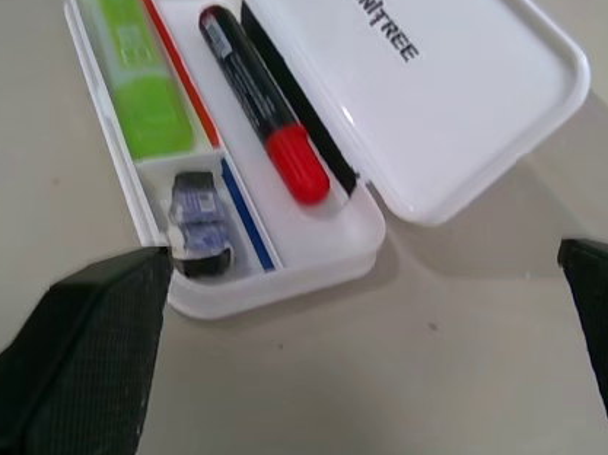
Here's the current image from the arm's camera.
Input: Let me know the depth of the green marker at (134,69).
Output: Roughly 0.254 metres.
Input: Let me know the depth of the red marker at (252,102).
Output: Roughly 0.258 metres.
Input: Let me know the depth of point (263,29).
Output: Roughly 0.287 metres.
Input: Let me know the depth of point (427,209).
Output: Roughly 0.228 metres.
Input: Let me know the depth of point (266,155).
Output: Roughly 0.263 metres.
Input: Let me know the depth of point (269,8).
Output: Roughly 0.300 metres.
